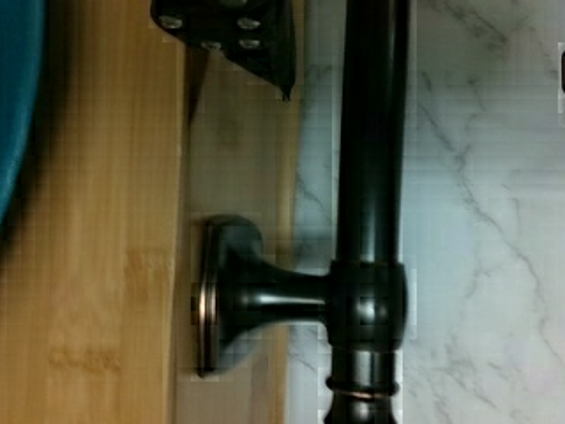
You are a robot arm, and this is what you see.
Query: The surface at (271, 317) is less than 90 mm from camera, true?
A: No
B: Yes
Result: A: No
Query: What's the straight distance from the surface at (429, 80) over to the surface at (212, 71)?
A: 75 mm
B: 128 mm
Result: B: 128 mm
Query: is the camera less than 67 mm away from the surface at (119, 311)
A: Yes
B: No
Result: B: No
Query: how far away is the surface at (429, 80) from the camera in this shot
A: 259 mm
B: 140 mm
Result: A: 259 mm
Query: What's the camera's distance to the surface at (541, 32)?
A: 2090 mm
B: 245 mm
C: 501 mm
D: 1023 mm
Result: B: 245 mm
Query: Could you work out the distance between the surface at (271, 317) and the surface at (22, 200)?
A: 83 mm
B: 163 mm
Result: A: 83 mm
